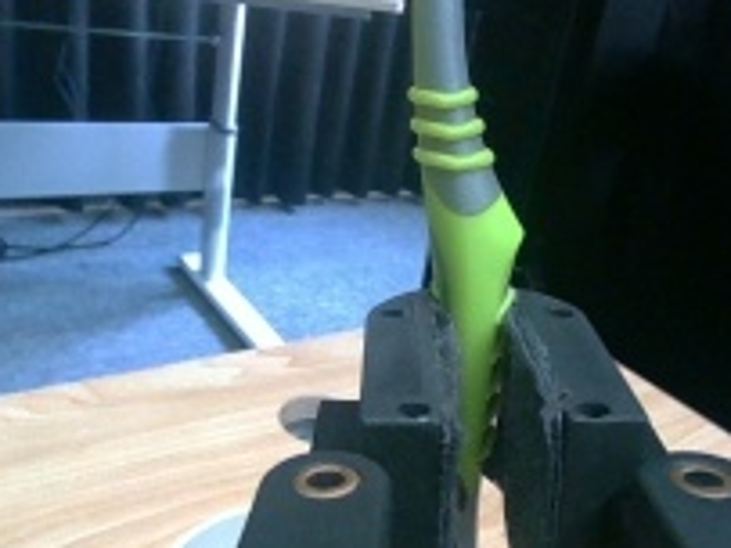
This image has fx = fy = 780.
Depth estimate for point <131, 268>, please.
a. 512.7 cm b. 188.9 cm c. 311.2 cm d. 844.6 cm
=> b. 188.9 cm
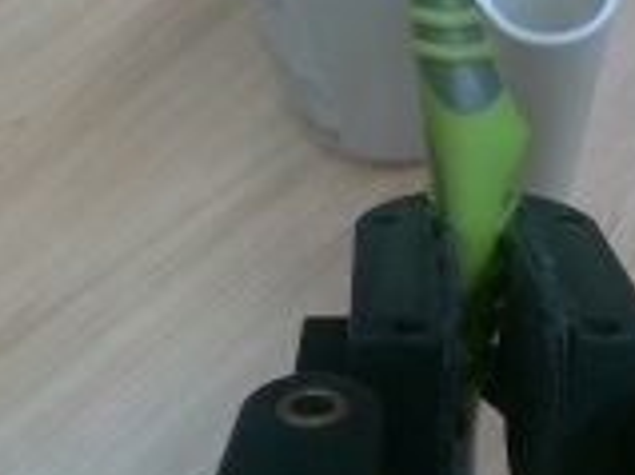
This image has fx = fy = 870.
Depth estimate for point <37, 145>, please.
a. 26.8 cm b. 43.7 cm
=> a. 26.8 cm
